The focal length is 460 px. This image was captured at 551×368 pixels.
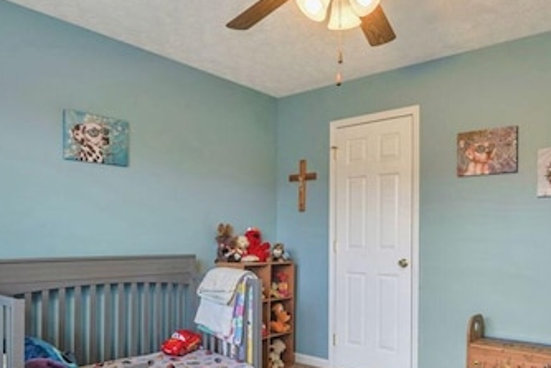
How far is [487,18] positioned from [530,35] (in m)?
0.42

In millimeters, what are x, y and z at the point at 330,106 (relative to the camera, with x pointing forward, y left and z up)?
(4006, -494, 642)

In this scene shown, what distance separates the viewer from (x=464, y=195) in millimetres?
3101

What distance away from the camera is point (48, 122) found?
3.00 metres

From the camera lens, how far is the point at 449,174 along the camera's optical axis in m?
3.19

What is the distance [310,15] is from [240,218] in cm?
237

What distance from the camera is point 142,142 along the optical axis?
3424 millimetres

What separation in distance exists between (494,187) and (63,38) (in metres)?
2.86

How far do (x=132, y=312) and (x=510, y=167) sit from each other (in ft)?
8.84

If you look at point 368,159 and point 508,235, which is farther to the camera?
point 368,159

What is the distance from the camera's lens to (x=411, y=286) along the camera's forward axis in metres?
3.28

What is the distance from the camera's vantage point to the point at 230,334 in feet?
9.84

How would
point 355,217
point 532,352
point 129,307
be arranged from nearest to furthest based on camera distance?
point 532,352 < point 129,307 < point 355,217

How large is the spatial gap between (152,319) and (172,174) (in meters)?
1.06

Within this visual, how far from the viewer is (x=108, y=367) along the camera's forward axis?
275 centimetres

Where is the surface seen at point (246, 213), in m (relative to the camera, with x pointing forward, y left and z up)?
(4.07, 0.23, -0.28)

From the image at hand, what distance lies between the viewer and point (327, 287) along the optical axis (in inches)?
153

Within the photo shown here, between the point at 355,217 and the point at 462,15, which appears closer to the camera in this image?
the point at 462,15

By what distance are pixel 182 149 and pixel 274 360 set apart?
73.9 inches

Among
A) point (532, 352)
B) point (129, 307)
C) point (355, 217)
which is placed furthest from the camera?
point (355, 217)

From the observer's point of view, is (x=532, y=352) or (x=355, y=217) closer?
(x=532, y=352)

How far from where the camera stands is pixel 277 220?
4.32 meters

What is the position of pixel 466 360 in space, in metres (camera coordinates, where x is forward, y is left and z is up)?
(2.84, -1.28, -1.18)
